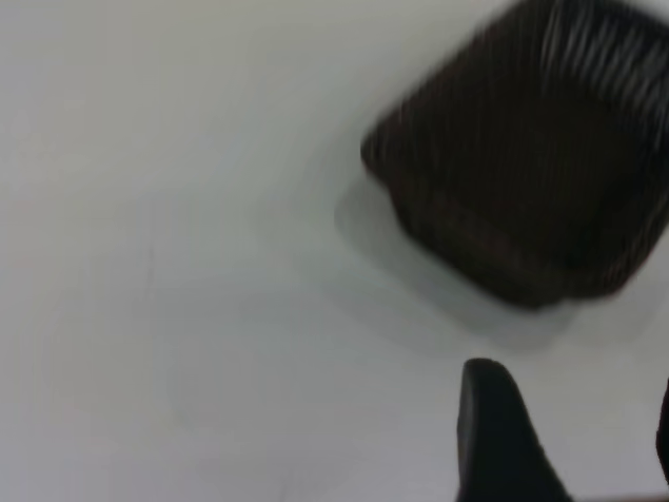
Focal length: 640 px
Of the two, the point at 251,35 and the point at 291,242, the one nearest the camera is the point at 291,242.
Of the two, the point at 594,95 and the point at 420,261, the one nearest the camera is the point at 420,261.
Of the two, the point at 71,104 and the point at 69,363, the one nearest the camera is the point at 69,363.
